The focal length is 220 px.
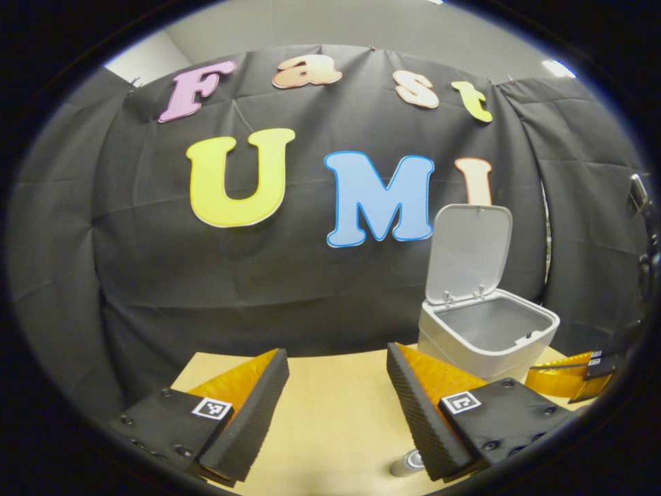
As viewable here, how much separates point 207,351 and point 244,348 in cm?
15.4

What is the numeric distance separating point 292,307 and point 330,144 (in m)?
0.591

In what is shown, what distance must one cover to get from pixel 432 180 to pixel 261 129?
1.931 feet

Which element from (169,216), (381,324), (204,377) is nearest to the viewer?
(204,377)

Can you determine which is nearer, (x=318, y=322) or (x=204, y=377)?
(x=204, y=377)

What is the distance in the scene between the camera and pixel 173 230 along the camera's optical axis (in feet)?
1.875

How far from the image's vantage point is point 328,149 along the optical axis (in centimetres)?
61.7

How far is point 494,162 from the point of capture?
2.256ft

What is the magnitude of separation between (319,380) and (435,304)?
0.381 m

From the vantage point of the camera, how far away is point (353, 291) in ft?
2.248

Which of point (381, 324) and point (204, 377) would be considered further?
point (381, 324)

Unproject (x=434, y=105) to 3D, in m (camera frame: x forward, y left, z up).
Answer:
(0.593, -0.392, 0.614)

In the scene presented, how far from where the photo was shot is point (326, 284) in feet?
2.192

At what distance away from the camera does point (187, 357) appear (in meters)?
0.615

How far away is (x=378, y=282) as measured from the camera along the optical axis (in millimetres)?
696

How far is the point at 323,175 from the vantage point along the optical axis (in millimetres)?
631

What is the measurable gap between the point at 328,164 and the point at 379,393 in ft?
2.382

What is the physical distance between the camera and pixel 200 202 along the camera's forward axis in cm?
57.3

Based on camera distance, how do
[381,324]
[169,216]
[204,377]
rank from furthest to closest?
[381,324]
[169,216]
[204,377]

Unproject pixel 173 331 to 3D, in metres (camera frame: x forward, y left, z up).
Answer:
(0.599, 0.575, -0.342)

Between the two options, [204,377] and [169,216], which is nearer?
[204,377]

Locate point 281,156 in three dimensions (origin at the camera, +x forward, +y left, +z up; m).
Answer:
(0.599, 0.147, 0.315)

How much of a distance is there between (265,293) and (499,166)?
1.113 metres
